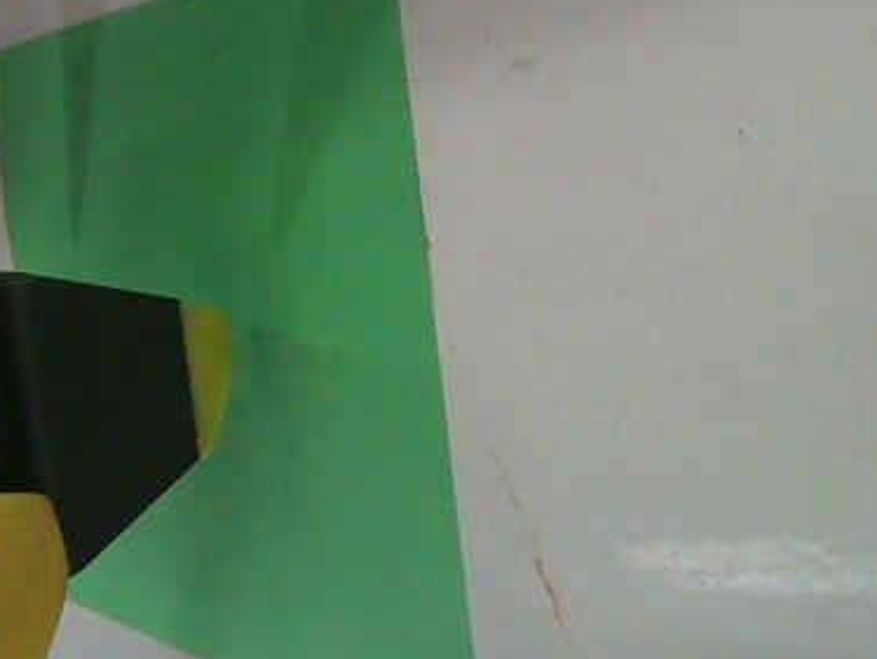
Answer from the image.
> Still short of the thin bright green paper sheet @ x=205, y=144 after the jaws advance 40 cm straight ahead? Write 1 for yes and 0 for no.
0
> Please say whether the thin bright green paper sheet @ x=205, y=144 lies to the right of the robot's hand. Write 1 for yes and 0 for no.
0
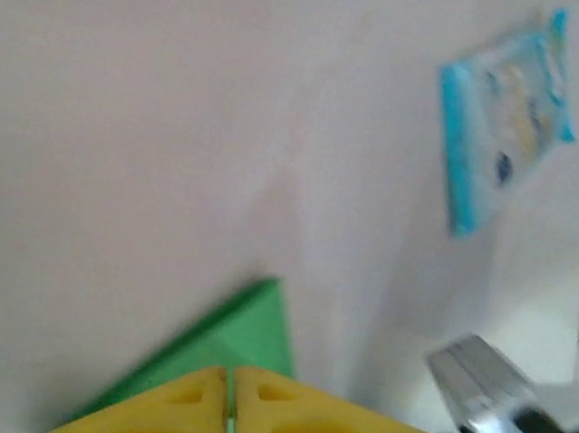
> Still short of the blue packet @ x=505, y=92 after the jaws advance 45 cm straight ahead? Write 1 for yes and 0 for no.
0
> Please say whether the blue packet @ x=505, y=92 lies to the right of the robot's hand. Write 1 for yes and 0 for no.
1
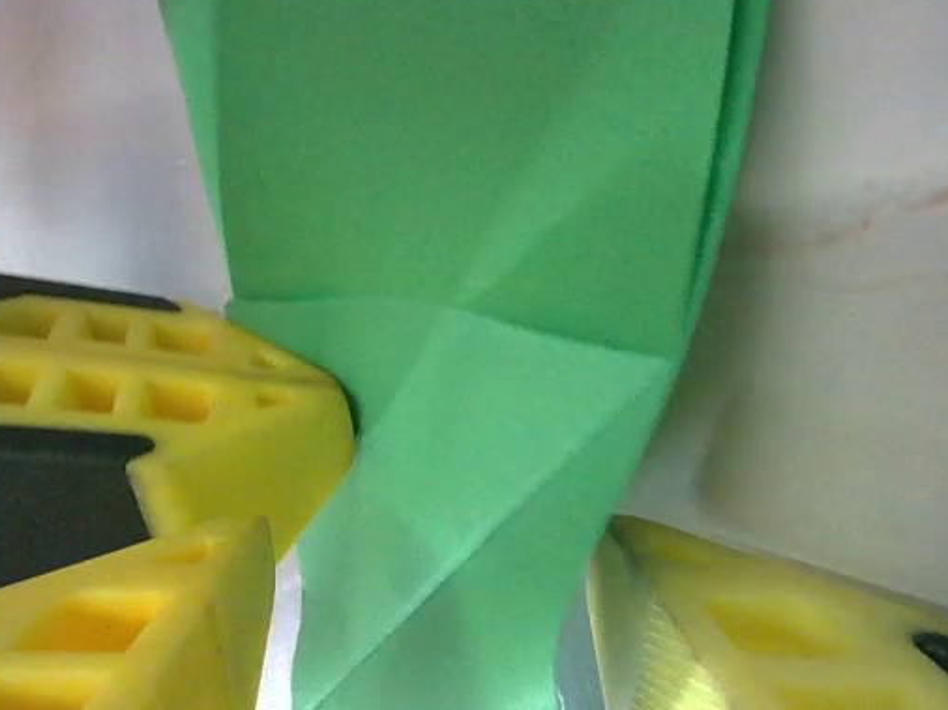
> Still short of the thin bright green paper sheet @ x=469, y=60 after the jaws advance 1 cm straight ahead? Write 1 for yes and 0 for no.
1
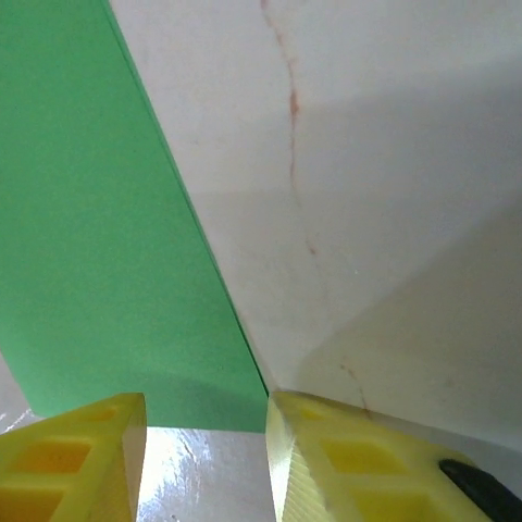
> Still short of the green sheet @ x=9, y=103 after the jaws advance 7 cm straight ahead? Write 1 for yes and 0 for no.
0
